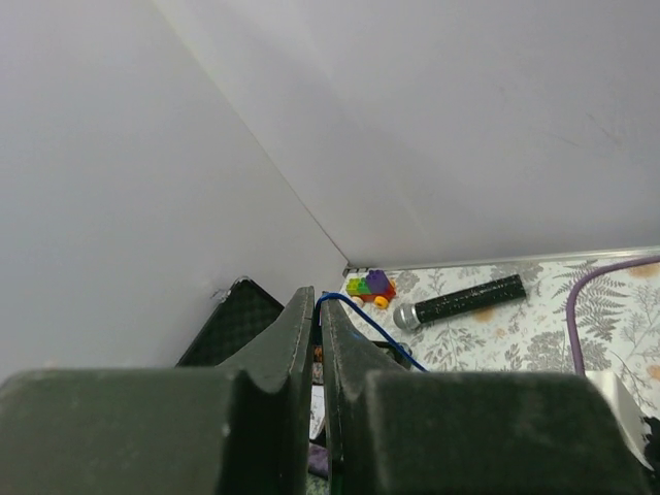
- d(the spot at pixel <260, 25>, the spot at pixel <594, 271>) (millimeters): 657
- farthest of the spot at pixel <260, 254> and the spot at pixel <126, 30>: spot at pixel <260, 254>
- less depth (the spot at pixel <292, 64> vs the spot at pixel <51, 288>): spot at pixel <51, 288>
- which farther the spot at pixel <594, 271> or the spot at pixel <434, 279>: spot at pixel <434, 279>
- the spot at pixel <260, 25> depth (from camera) (millimeters): 650
- line length the spot at pixel <51, 288> to the spot at pixel <126, 30> (millimeters): 440
- the spot at pixel <260, 254> / the spot at pixel <292, 64> distance (millimeters): 368
